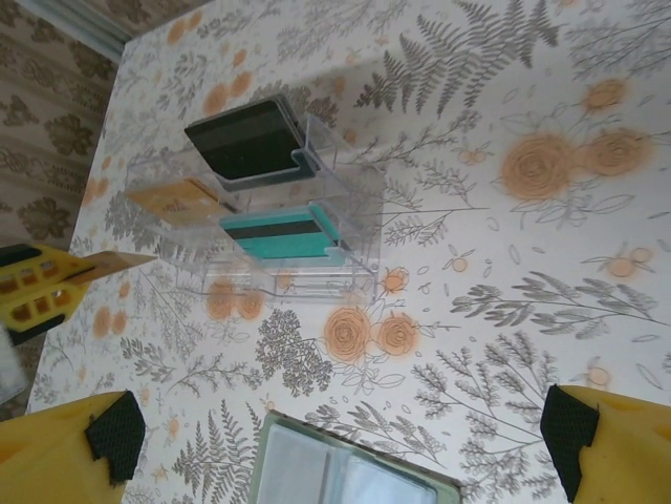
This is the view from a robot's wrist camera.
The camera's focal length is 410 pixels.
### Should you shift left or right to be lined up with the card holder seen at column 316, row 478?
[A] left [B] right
[A]

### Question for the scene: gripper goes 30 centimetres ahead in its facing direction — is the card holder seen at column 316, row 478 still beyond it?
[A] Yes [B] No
[B]

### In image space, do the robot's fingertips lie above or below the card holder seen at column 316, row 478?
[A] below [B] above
[B]

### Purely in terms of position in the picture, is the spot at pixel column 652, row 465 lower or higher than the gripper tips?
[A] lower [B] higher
[A]

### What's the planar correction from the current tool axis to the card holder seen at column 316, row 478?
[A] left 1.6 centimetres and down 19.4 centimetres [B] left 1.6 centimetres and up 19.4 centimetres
[A]

